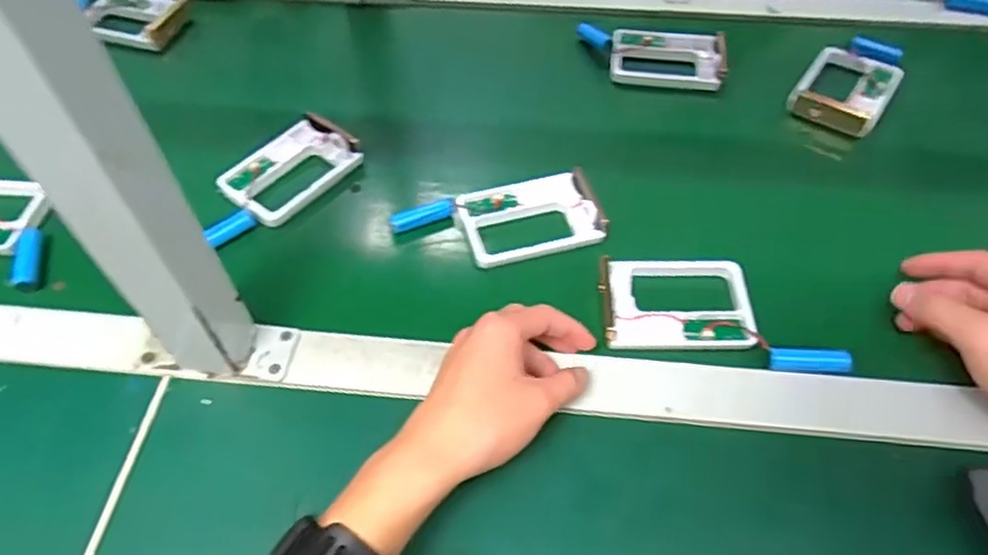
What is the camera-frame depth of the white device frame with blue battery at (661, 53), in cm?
62.0
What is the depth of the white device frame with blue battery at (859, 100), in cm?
59.0
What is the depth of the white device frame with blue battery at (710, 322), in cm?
44.4
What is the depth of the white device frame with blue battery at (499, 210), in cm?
49.7
